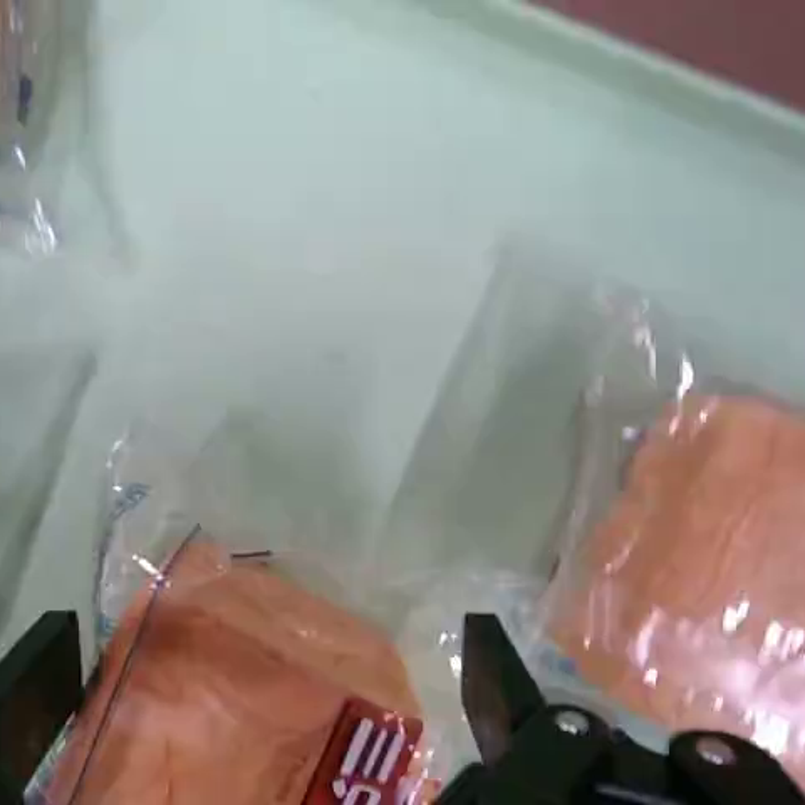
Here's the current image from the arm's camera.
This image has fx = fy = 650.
In camera coordinates, the red label has a depth of 130 mm.
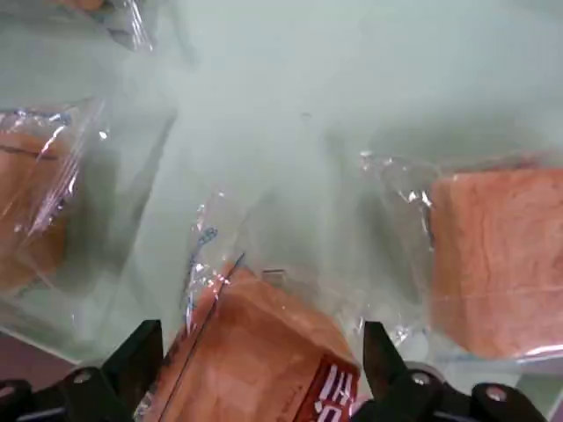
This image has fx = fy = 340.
In camera coordinates, the red label has a depth of 120 mm.
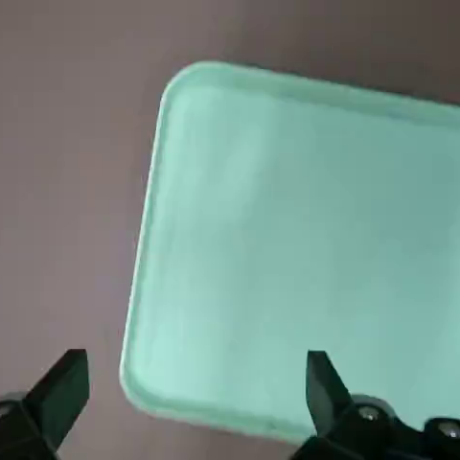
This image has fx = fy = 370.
In camera coordinates, the green tray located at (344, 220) has a depth of 276 mm.
